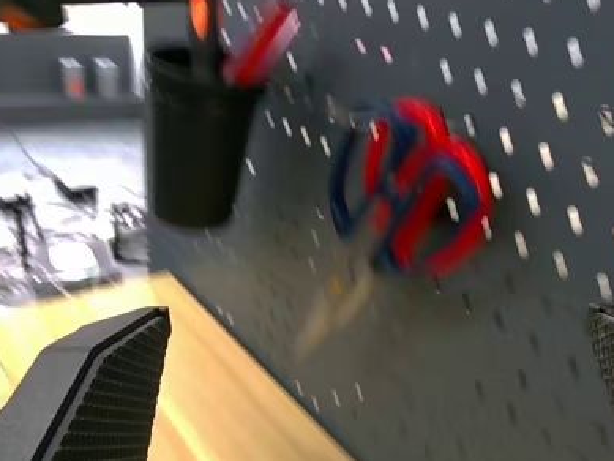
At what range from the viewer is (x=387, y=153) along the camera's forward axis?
30.1 centimetres

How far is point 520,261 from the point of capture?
291 mm

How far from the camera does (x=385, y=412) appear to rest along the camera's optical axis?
1.413ft

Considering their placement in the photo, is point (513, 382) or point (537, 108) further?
point (513, 382)

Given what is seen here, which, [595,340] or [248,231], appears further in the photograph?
[248,231]

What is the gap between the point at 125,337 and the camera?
87mm

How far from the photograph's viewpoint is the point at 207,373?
0.557 meters

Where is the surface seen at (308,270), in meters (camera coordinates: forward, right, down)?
(0.471, 0.001, 0.031)

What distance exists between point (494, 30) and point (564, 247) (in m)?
0.100

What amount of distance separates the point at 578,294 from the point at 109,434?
9.44 inches

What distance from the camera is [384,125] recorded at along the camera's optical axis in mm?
300

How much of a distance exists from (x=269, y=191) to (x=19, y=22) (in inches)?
10.11

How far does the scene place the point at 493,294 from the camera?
311mm

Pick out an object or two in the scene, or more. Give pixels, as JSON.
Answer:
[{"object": "black cup", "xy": [199, 127]}]

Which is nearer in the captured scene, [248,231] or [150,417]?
[150,417]

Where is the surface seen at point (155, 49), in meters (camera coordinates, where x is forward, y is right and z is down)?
(0.409, -0.097, -0.116)

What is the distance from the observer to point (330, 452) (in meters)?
0.482

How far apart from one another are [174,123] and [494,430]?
0.261 metres
